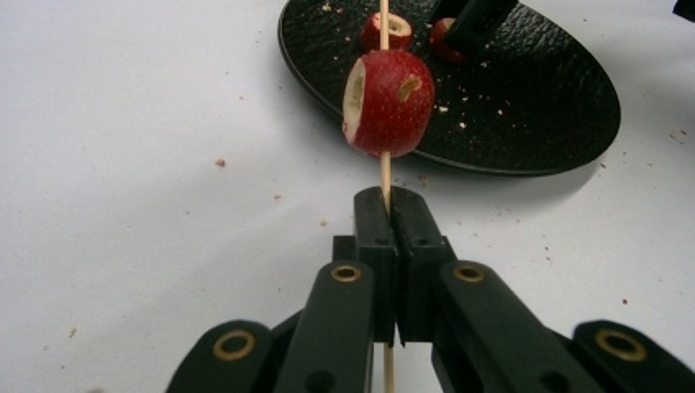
Which of these is closer to the viewer: the surface at (279,289) or the sheet at pixel (123,123)?
Answer: The surface at (279,289) is the nearer one.
Which of these is closer to the viewer: the surface at (436,248) or the surface at (645,25)?
Answer: The surface at (436,248) is the nearer one.
Which of these is closer to the viewer: the surface at (592,290) or the surface at (256,105)?
Answer: The surface at (592,290) is the nearer one.
